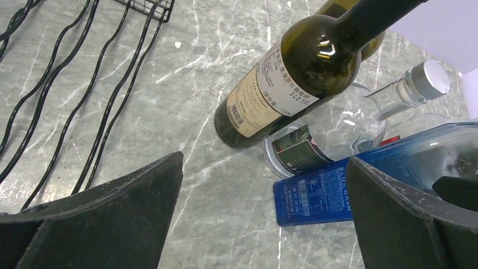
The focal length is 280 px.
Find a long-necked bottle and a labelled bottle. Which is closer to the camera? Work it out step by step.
Long-necked bottle: pixel (305, 71), depth: about 22.8 cm
Labelled bottle: pixel (339, 131), depth: about 29.9 cm
Comparison: 22.8 < 29.9
Closer to the camera: long-necked bottle
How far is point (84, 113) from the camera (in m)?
0.30
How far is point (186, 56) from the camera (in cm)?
39.0
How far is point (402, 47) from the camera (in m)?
0.71
